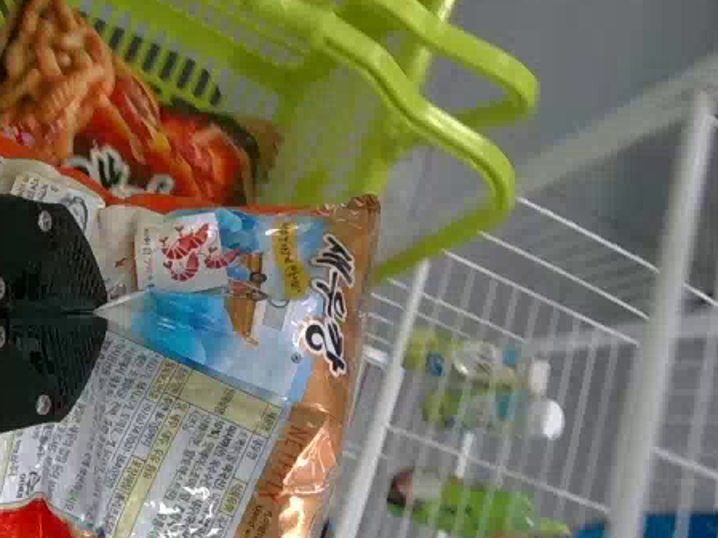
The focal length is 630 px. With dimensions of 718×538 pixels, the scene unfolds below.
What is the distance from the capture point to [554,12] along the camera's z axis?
175.3cm

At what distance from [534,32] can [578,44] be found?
13.9cm

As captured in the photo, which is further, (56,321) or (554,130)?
(554,130)

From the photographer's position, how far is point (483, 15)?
165.9 centimetres

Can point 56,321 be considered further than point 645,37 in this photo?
No

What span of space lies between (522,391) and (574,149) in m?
0.404

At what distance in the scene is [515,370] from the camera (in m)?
0.759

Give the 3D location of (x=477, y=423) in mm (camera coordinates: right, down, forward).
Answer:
(143, 188, 764)

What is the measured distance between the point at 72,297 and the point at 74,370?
0.063 ft

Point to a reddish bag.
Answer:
(125, 106)

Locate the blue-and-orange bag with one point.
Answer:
[231,465]

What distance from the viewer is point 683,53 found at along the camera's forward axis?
1.911 m

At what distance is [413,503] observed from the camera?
0.725m

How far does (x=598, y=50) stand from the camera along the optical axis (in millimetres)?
1793

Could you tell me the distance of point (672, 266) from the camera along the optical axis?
0.286 m

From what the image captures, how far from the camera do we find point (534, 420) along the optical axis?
0.699m

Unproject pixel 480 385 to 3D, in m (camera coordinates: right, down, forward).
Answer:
(0.147, 0.142, 0.772)

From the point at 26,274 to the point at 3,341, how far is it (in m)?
0.016
